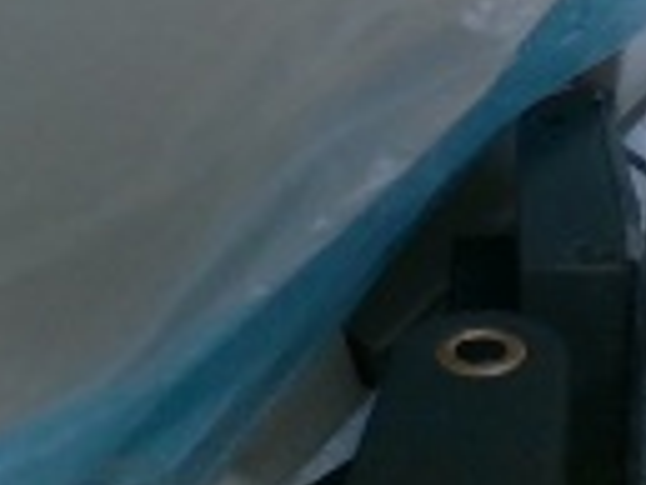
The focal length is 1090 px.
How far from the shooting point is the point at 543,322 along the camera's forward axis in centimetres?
7.6

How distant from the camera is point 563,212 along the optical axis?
0.082m

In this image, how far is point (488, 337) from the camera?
0.071 metres

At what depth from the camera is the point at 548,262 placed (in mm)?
76
